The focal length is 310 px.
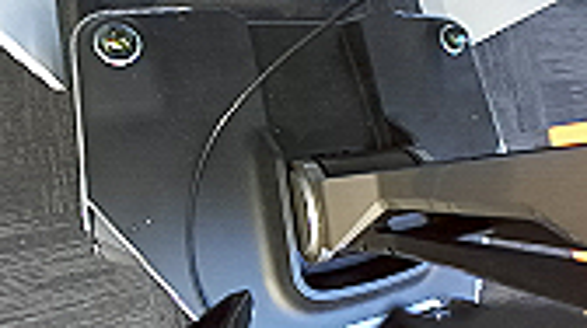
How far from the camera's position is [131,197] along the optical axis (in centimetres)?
37.1

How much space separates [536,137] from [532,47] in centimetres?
30.4

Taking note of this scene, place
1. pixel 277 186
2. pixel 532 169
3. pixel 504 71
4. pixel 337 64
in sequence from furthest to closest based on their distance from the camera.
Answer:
pixel 504 71 > pixel 337 64 > pixel 277 186 > pixel 532 169

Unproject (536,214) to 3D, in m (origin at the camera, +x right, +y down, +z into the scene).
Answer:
(0.117, 0.020, 0.148)

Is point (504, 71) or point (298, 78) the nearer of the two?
point (298, 78)

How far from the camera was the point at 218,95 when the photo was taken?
0.427 meters

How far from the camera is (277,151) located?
0.392 m

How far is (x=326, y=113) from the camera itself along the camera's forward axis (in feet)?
1.657

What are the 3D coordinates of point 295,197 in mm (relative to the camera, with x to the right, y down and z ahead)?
(7, 30, 378)

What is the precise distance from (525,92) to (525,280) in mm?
1100

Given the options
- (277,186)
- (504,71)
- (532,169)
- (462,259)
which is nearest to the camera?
(532,169)

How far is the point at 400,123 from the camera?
0.507 metres

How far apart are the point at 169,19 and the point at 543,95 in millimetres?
1166

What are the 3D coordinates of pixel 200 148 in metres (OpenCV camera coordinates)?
(-0.114, -0.031, 0.406)

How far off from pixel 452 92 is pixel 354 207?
0.394 meters

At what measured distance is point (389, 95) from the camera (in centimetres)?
51.4

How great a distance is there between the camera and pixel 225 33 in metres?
0.450

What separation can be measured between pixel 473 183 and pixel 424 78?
423 mm

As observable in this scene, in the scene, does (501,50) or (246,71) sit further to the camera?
(501,50)

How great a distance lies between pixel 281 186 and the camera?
387mm

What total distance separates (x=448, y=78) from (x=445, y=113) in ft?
0.230

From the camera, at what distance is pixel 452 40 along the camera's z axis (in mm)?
562

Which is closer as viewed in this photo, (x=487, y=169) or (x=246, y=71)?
(x=487, y=169)
